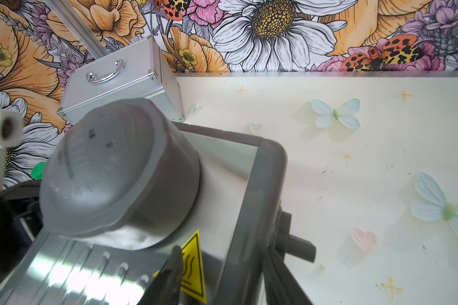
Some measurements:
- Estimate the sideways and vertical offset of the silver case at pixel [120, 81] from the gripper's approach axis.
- left: 238 mm; up: 45 mm
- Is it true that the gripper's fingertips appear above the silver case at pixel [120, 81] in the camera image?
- no
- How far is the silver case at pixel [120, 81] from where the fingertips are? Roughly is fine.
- 438 mm
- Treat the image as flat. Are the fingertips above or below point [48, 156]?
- below
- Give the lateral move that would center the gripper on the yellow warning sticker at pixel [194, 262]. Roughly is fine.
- left: 16 mm
